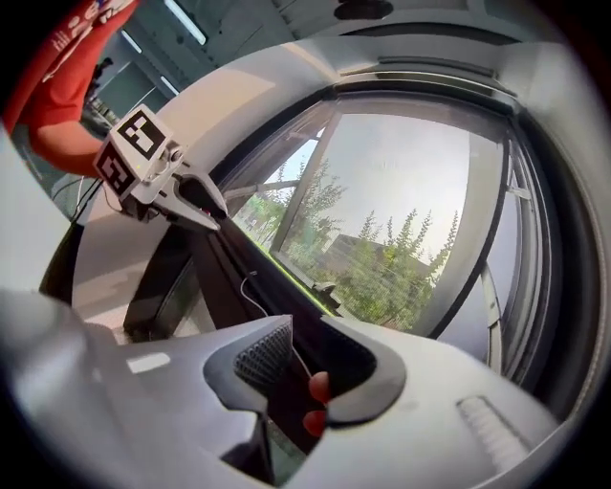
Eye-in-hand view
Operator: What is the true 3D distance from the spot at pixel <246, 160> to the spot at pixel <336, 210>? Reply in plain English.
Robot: Looks like 13.8 inches.
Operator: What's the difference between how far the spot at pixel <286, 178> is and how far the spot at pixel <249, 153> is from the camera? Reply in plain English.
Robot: Roughly 7.2 inches.
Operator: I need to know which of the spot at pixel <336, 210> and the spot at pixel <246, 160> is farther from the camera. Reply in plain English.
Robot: The spot at pixel <336, 210> is further away.
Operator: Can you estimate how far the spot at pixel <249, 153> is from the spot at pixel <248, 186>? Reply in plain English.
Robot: Straight line: 4.5 inches.
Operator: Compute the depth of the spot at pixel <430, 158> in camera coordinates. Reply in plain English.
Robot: It's about 13.4 inches away.
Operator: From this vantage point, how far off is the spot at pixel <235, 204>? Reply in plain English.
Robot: Maybe 18.9 inches.
